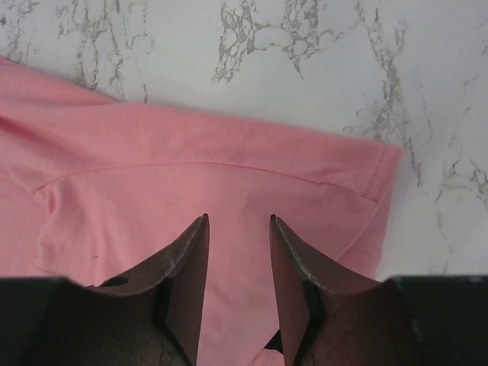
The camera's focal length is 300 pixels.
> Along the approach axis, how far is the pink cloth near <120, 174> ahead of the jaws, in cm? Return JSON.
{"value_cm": 5.3}
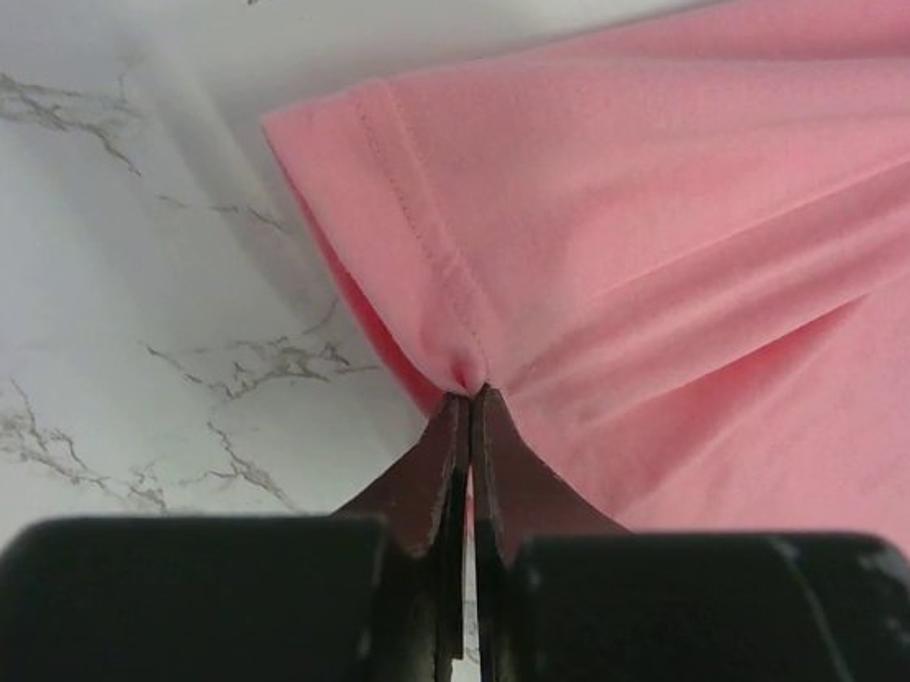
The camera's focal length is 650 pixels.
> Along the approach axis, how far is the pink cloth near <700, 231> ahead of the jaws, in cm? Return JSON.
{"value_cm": 4.0}
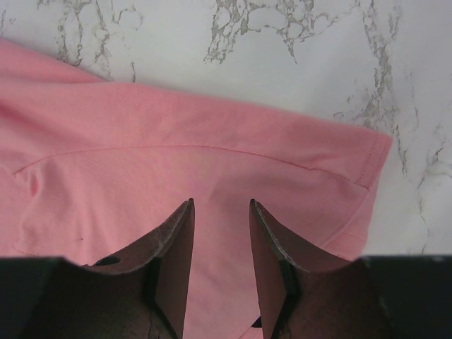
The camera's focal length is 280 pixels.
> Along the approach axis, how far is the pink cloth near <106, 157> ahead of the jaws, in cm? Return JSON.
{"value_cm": 3.9}
